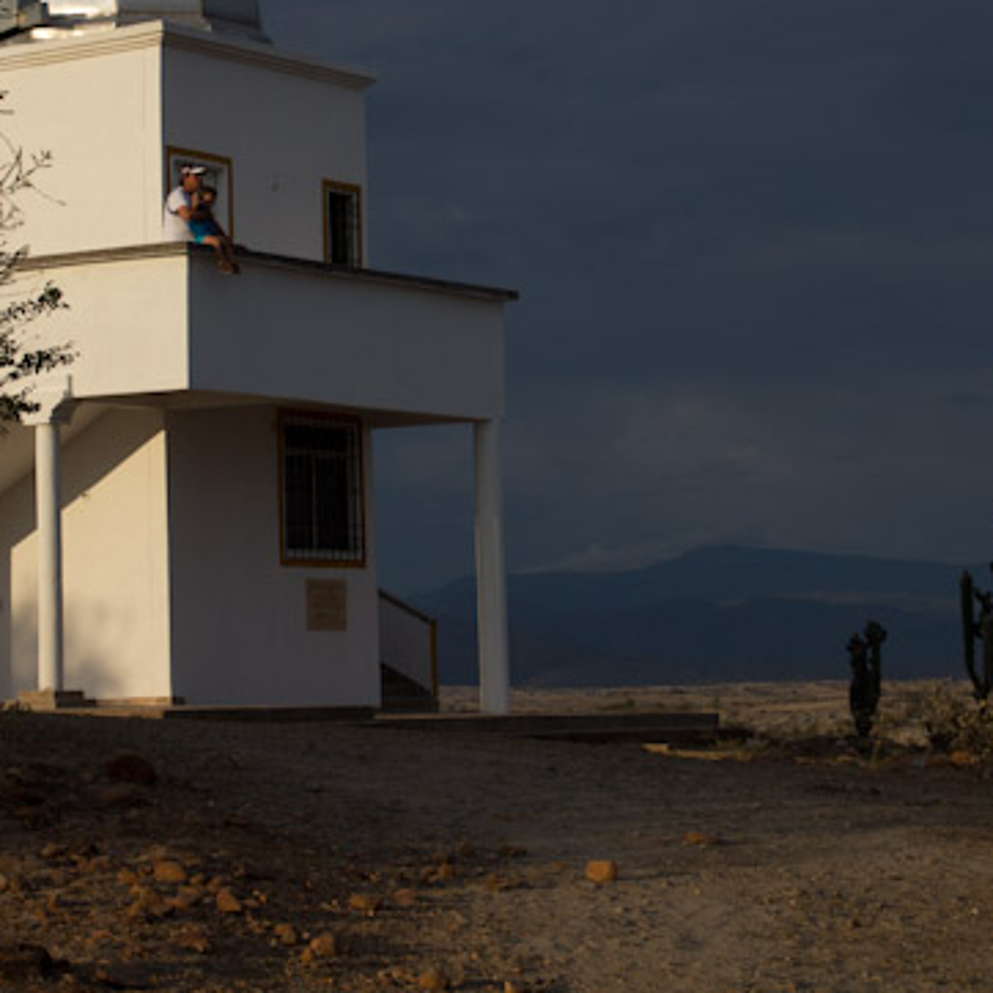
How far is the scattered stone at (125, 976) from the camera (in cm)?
969.5
